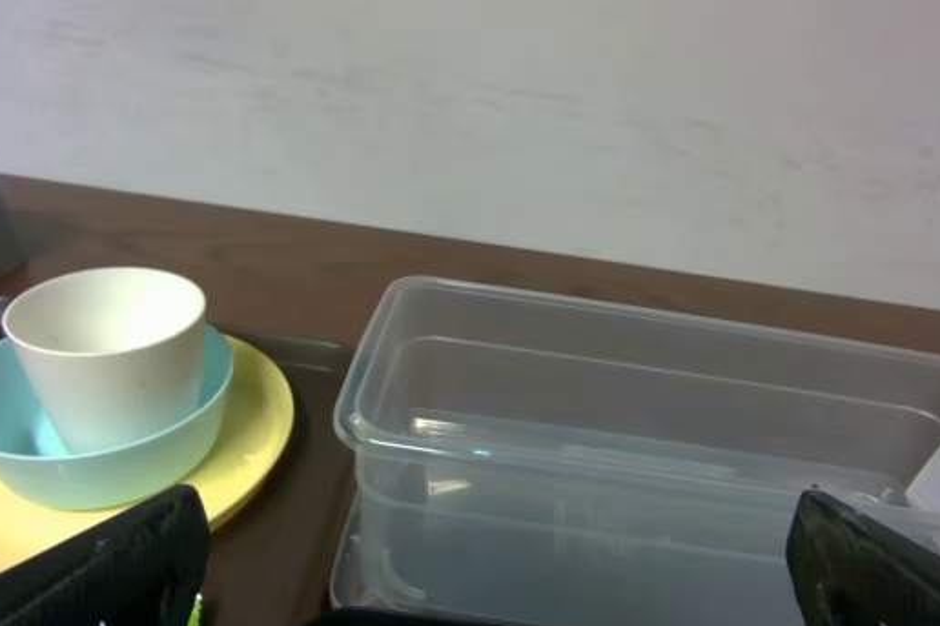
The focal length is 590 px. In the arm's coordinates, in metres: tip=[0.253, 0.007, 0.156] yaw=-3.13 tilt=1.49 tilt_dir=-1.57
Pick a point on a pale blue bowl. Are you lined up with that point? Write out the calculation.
Pale blue bowl: at (168, 437)
Where the gripper would land if lowered straight down: below the image
Offset right in the image: about -0.133 m
Offset up in the image: about 0.136 m
Image right, in the arm's axes = (cos(yaw), sin(yaw)) = (cos(-3.13), sin(-3.13)) = (-1.000, -0.012)
Image up, in the arm's axes = (-sin(yaw), cos(yaw)) = (0.012, -1.000)
Move = offset right * image right + offset up * image up = -0.133 * (-1.000, -0.012) + 0.136 * (0.012, -1.000) = (0.135, -0.134) m
Target = tip + move = (0.253, 0.007) + (0.135, -0.134) = (0.388, -0.127) m
Distance to move = sqrt(0.135^2 + (-0.134)^2) = 0.190 m
Lined up (within 0.02 m)? 0.190 >= 0.02, so no
